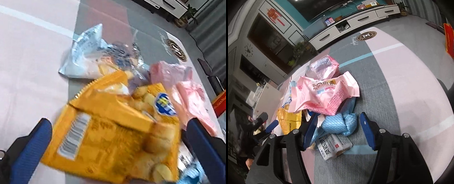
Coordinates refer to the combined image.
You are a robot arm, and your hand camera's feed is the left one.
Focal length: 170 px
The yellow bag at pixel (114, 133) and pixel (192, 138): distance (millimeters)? That's roughly 61 millimeters.
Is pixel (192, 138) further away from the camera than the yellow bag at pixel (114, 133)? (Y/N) N
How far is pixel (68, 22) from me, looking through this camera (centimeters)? Estimated at 24.7 centimeters.
